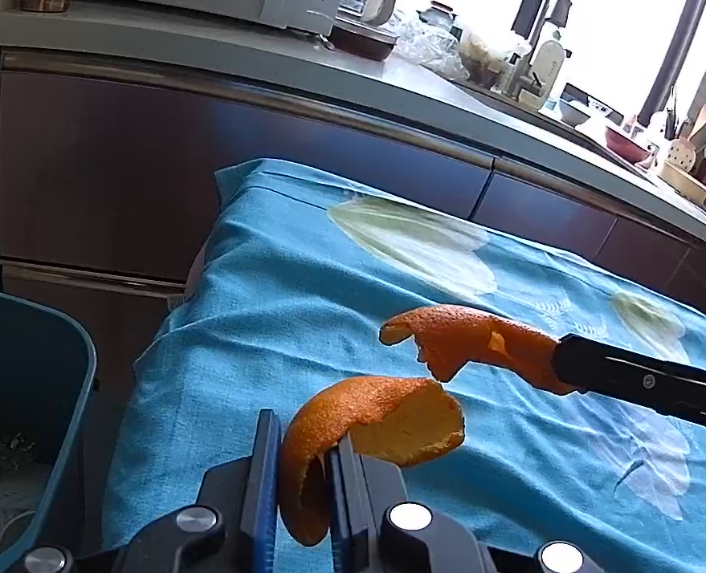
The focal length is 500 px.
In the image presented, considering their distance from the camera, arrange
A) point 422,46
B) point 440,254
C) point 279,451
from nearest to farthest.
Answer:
1. point 279,451
2. point 440,254
3. point 422,46

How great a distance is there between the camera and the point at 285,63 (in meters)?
0.582

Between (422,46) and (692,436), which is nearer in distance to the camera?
(692,436)

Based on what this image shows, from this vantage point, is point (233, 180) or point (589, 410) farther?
point (233, 180)

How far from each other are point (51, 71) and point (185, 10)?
1.001 feet

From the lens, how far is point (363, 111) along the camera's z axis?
0.658m

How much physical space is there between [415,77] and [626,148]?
87.8cm

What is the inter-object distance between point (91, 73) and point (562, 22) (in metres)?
0.960

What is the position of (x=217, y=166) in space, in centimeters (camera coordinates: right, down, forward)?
(-18.2, -16.5, 64.2)

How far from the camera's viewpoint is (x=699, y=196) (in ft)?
4.594

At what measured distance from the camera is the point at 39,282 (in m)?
0.663

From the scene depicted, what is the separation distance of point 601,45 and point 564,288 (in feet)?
4.676

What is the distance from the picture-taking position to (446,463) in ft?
0.764

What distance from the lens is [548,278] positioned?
48.0 cm

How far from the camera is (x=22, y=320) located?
0.280m

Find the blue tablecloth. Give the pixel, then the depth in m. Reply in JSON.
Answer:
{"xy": [601, 531], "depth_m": 0.227}

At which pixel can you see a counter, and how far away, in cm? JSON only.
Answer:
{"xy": [165, 37], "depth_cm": 51.5}

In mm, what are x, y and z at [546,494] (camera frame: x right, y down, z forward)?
(105, 108, 232)

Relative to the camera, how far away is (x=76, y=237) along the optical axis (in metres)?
0.642
